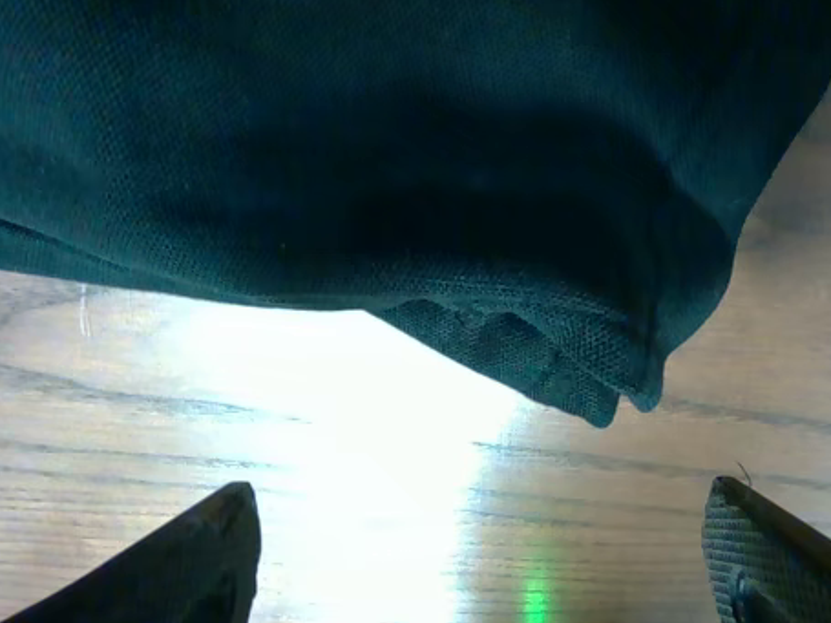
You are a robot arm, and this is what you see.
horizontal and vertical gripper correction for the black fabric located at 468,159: left 0 centimetres, up 5 centimetres
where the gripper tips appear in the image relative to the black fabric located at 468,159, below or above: below
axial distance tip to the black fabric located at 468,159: 3 centimetres
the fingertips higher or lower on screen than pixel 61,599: higher
